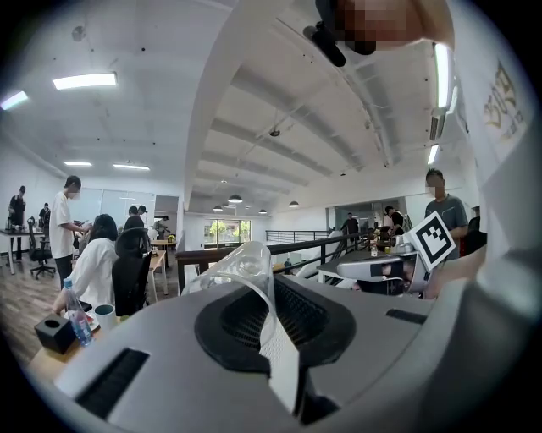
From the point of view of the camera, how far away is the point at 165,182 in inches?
151.49

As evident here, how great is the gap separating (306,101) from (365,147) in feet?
8.975

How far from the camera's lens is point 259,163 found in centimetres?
472.9

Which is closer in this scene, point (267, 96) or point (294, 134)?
point (267, 96)

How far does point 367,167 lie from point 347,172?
87.4cm

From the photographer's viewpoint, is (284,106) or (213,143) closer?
(284,106)

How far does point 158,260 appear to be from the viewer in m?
1.235

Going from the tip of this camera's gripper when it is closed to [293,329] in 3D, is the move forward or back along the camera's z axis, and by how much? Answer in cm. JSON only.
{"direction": "back", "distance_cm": 3.8}

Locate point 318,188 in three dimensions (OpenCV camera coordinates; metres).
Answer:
(2.430, -1.268, 5.921)

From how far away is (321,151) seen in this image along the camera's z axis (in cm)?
396.6

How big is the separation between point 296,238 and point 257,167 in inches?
144.74

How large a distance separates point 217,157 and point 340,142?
399.4 cm

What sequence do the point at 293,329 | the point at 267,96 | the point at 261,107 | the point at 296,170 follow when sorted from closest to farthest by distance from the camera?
the point at 293,329
the point at 267,96
the point at 261,107
the point at 296,170

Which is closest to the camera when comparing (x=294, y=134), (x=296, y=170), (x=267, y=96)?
(x=267, y=96)

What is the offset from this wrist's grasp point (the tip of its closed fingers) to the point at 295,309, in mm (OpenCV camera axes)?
(10, 12, -36)

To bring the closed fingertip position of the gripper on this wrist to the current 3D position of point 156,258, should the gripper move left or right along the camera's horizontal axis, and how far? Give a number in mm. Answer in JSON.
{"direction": "left", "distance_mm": 1489}

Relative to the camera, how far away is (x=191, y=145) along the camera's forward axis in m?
1.308

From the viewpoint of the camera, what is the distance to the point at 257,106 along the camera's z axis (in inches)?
89.64

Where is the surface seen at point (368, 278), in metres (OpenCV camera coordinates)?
(0.152, 0.098, 0.153)

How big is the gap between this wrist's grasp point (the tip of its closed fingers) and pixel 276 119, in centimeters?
338.1

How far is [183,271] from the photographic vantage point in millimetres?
652

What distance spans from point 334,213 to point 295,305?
21.099ft

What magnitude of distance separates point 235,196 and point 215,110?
135.89 inches

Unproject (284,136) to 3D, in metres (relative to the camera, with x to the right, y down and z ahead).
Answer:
(0.432, -2.209, 3.290)

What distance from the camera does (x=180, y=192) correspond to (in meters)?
4.164

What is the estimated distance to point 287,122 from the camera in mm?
2655

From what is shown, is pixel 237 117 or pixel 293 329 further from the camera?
pixel 237 117
